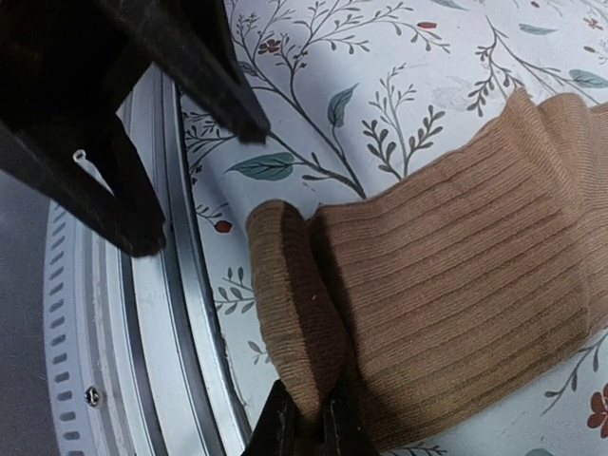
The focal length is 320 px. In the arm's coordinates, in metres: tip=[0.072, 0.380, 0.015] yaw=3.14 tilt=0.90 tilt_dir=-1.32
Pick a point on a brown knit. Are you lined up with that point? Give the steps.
Brown knit: pixel (459, 282)
Where the gripper would land if lowered straight down: (316, 389)
Error right in the image ≈ 0.050 m
Error up in the image ≈ 0.030 m
Image right, in the arm's axes = (cos(yaw), sin(yaw)) = (cos(3.14), sin(3.14)) = (-1.000, 0.002)
Image up, in the arm's axes = (-sin(yaw), cos(yaw)) = (-0.002, -1.000)
Move = error right × image right + error up × image up = 0.050 × (-1.000, 0.002) + 0.030 × (-0.002, -1.000) = (-0.050, -0.030) m
Goal = tip + move = (0.072, 0.380) + (-0.050, -0.030) = (0.022, 0.350) m
Length of the move = √((-0.050)² + (-0.030)²) = 0.058 m
Lined up (within 0.02 m)? 0.058 ≥ 0.02, so no
